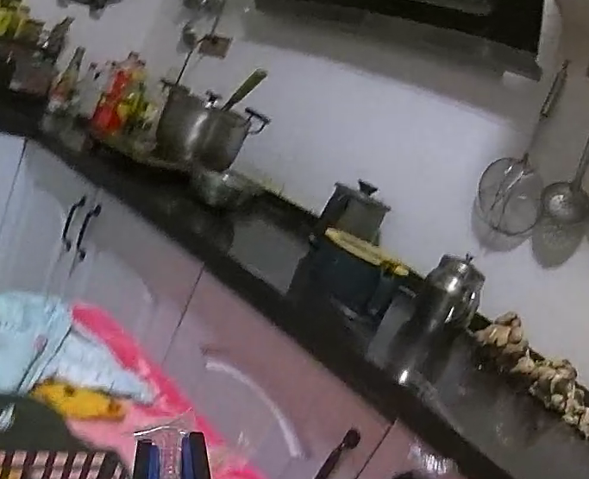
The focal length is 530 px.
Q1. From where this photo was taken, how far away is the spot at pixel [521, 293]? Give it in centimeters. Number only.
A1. 106.2

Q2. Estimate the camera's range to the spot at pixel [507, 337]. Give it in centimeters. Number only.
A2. 88.3

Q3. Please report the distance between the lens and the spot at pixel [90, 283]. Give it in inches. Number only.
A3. 40.8

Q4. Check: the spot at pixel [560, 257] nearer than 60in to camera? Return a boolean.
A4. True

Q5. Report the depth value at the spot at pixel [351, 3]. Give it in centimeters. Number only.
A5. 131.2

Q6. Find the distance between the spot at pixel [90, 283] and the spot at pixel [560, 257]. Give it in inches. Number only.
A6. 38.8

